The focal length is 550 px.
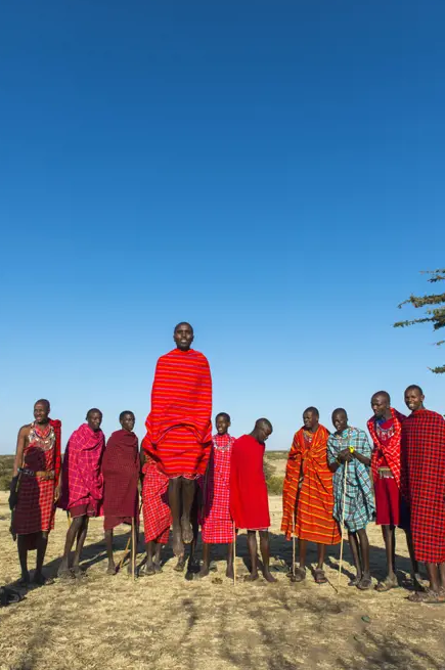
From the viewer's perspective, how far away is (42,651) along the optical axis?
17.1 feet

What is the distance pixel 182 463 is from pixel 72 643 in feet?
7.31

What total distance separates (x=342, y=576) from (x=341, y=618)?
2.42m

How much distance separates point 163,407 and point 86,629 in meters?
2.57

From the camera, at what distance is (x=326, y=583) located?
319 inches

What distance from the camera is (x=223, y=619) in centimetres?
624

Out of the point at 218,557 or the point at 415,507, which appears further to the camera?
the point at 218,557

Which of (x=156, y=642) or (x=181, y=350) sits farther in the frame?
(x=181, y=350)

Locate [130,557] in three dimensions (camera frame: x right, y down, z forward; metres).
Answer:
(-1.67, 4.05, 10.03)

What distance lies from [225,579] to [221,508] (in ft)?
3.41

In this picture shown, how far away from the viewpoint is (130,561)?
9.61 m

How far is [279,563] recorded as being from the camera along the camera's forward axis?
952 cm

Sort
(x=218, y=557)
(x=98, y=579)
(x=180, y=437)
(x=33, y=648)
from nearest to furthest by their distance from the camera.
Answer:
(x=33, y=648)
(x=180, y=437)
(x=98, y=579)
(x=218, y=557)

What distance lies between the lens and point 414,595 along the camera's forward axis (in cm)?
698

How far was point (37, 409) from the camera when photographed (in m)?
8.08

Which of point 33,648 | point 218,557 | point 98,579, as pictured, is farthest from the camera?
point 218,557

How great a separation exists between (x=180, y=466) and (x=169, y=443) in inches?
12.5

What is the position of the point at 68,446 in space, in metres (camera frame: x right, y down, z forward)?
(-2.44, 1.77, 8.76)

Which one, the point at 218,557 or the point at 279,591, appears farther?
the point at 218,557

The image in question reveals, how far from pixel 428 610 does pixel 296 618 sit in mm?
1648

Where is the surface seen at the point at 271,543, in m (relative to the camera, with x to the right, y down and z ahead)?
(1.06, 4.52, 11.97)

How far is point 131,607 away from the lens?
682cm

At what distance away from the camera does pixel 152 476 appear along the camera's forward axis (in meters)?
9.23
